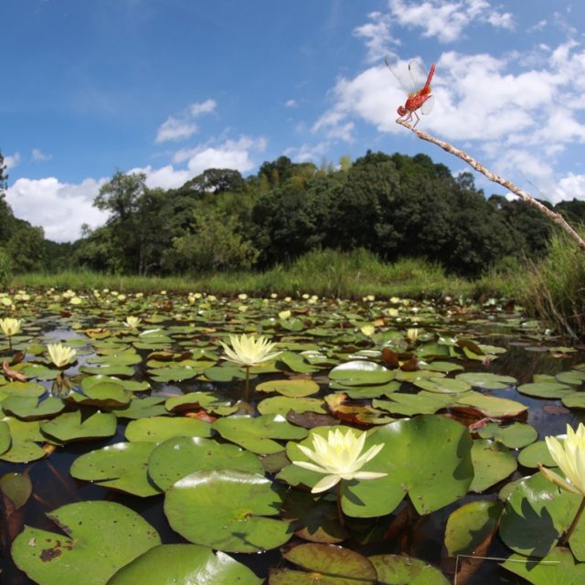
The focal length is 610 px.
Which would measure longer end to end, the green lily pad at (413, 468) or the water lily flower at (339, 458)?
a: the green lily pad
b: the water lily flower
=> a
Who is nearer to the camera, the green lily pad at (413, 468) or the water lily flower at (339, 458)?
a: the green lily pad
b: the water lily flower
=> b
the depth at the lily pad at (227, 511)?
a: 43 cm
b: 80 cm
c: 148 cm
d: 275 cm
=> b
